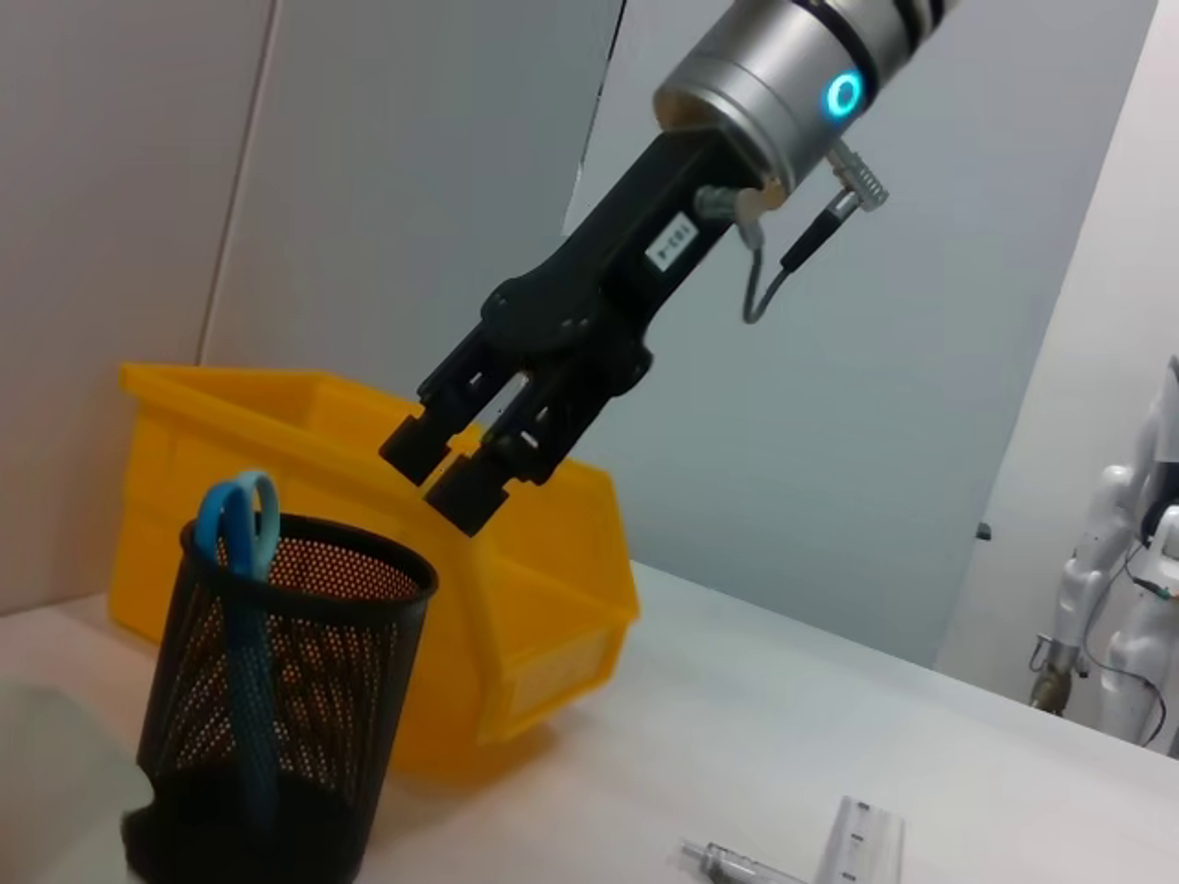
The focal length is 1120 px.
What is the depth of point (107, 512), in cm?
54.4
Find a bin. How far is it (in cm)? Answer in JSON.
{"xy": [535, 606], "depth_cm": 55.4}
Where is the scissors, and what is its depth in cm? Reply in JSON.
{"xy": [227, 516], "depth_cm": 35.8}
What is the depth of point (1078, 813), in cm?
61.4
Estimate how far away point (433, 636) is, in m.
0.438
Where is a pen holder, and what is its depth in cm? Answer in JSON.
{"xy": [334, 621], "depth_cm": 33.1}
